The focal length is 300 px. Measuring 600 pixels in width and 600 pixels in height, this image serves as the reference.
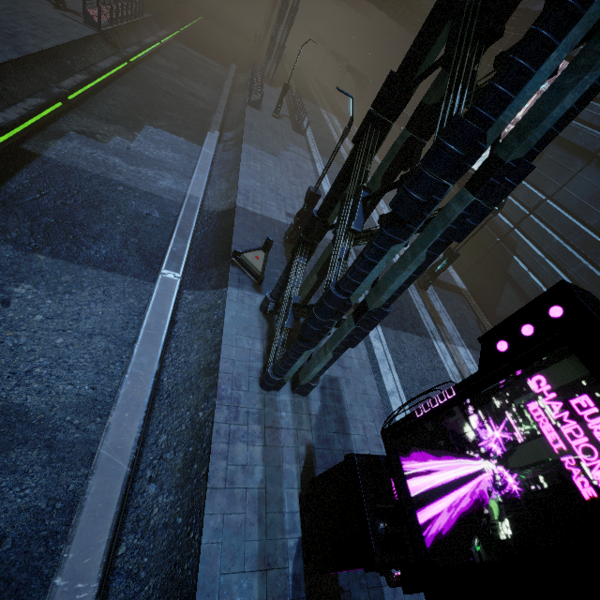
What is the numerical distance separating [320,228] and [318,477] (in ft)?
17.5

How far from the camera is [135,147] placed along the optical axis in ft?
47.5

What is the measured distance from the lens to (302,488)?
21.3 feet

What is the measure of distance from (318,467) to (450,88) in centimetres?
747

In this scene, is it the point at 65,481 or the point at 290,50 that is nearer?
the point at 65,481

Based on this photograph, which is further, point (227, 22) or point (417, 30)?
point (227, 22)

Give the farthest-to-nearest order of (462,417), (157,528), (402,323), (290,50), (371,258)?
(290,50)
(402,323)
(157,528)
(371,258)
(462,417)

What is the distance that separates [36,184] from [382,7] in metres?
34.5

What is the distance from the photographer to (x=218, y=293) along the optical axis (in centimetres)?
964

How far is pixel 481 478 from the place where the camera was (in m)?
3.35

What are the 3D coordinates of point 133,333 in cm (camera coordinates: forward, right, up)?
(827, -459, -92)

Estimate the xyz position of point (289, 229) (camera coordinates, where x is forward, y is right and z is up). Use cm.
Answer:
(1262, -45, 298)

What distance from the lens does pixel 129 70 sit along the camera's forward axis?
67.3ft

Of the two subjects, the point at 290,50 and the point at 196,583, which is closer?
the point at 196,583

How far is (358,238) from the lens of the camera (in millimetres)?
7270

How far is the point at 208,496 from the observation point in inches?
223

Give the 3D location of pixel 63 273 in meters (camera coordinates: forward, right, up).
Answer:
(8.52, -6.73, 0.76)

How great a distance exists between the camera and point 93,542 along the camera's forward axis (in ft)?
15.9

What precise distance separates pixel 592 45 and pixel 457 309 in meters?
14.2

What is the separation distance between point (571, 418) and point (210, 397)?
6.51m

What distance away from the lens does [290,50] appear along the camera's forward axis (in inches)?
2591

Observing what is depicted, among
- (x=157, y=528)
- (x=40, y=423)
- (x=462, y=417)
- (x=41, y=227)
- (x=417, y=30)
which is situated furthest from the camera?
(x=417, y=30)

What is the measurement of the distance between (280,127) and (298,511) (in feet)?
83.0
